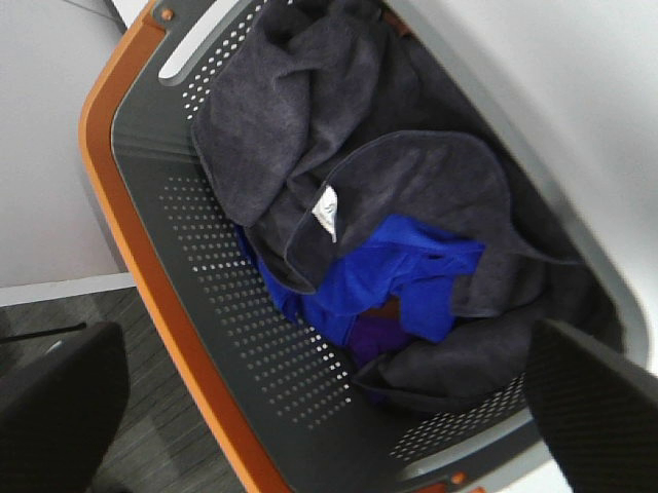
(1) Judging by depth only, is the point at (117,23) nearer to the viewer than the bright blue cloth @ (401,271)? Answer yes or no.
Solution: no
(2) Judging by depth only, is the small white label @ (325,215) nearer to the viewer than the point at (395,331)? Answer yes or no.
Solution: yes
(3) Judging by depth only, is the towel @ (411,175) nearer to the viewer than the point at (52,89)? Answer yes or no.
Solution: yes
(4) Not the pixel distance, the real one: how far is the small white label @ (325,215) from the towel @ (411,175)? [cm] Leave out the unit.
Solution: 7.8
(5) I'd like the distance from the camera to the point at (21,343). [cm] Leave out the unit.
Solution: 246.2
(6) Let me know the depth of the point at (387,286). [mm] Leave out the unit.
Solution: 408
